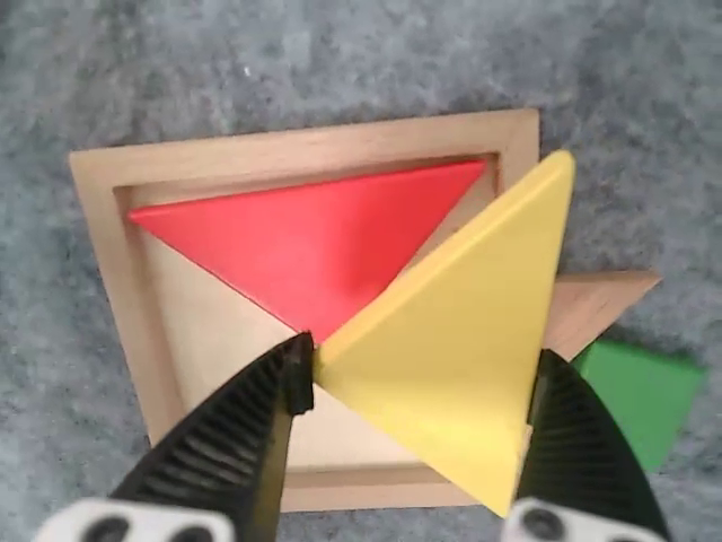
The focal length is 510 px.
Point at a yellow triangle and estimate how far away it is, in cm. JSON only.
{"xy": [434, 361], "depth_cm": 11.5}
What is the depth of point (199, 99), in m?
0.137
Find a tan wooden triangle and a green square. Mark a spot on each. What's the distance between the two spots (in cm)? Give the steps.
Tan wooden triangle: pixel (588, 302), depth ≈ 14.1 cm
Green square: pixel (648, 388), depth ≈ 14.7 cm
Difference across the image ≈ 3.2 cm
Depth difference = 14.7 - 14.1 = 0.6 cm
Distance = √(difference across the image² + depth difference²) = √(3.2² + 0.6²) = 3.3 cm
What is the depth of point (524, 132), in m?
0.126
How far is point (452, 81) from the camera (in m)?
0.131
